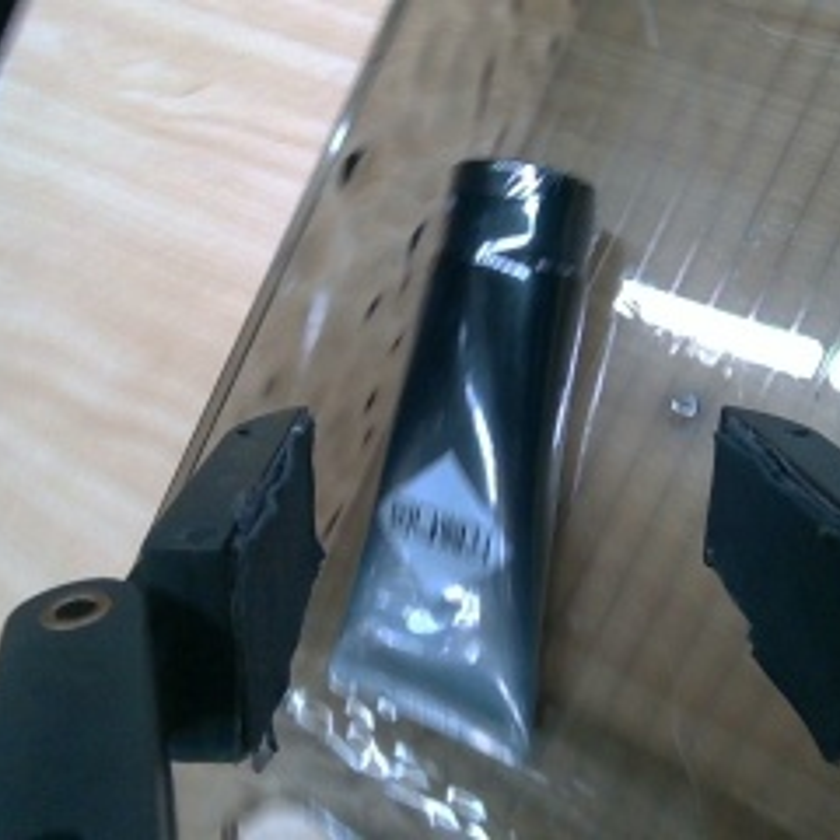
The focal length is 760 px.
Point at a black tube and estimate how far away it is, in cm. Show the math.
Location: (477, 474)
Endpoints: (428, 724), (508, 163)
Span in pixels = √((508 − 428)² + (724 − 163)²) = 567 px
Real span ≈ 14.0 cm
Distance from the camera = focal length × real span / span in pixels = 760 × 14.0 / 567 = 18.8 cm
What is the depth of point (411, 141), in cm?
17.3
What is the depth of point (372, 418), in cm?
21.4
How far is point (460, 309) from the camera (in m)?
0.18
